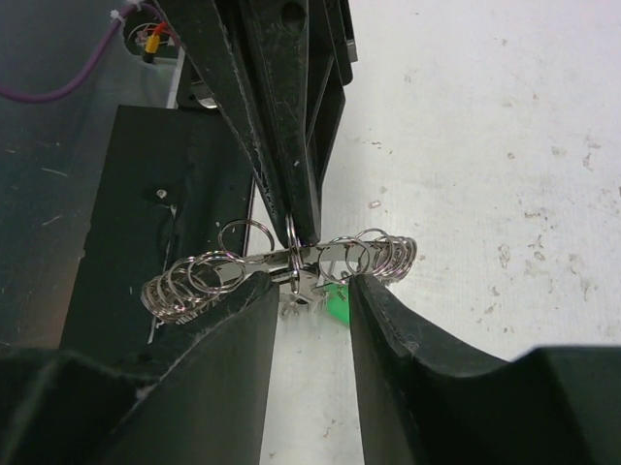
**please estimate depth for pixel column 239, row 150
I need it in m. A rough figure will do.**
0.39 m.

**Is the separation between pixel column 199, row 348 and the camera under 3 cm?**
No.

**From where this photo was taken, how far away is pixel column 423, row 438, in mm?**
58 mm.

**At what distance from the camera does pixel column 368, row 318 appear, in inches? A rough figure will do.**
4 in.

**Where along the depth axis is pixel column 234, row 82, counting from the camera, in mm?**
143 mm.

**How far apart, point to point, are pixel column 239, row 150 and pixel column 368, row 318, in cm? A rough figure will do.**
32 cm.

